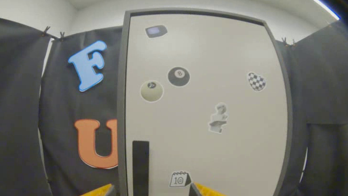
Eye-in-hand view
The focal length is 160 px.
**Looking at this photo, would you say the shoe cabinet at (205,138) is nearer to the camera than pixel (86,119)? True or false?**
true

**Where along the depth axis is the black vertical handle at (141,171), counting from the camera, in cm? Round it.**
27 cm from the camera.

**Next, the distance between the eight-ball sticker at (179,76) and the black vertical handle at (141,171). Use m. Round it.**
Roughly 0.23 m in a straight line.

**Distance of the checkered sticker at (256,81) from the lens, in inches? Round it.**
Depth: 12 in.

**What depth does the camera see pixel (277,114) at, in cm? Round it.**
The depth is 29 cm.

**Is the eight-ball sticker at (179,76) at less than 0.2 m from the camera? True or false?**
false

